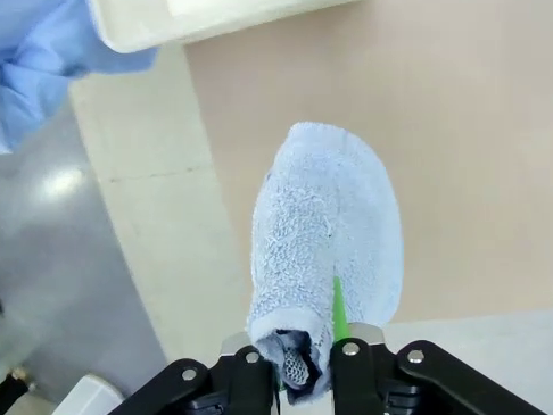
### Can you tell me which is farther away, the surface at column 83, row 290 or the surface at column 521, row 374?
The surface at column 83, row 290

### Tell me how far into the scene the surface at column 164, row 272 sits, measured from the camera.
1.874 m

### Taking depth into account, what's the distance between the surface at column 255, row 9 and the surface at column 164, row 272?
1.694 m

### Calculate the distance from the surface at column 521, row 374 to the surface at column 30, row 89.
1.268 m

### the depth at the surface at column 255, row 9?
0.331 m

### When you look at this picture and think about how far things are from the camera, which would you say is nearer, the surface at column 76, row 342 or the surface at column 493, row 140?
The surface at column 493, row 140

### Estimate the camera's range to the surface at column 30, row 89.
0.474 m

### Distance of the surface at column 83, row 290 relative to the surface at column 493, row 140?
2.249 m

